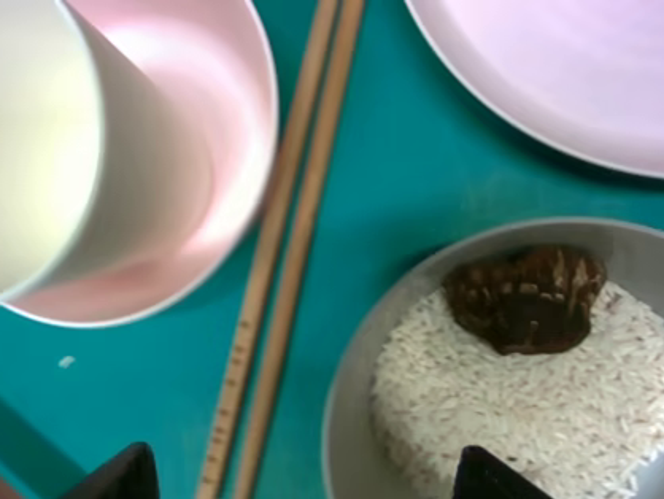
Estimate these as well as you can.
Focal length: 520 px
In the image from the wrist camera, what shift lines the gripper up on the plate located at x=663, y=86? Report lengths in cm.
Move the gripper 10.9 cm right and 6.1 cm up.
I need the approach-axis distance from the fingertips to the pale pink bowl located at x=193, y=40. Report lengths in cm.
About 12.0 cm, forward only.
does the thin wooden chopstick located at x=328, y=121 fall within 20 cm of gripper tips
(yes/no)
Yes.
lateral/vertical alignment correction for the tray located at x=440, y=175
Report lengths in cm.
4.6 cm right and 3.2 cm up in the gripper's own frame.
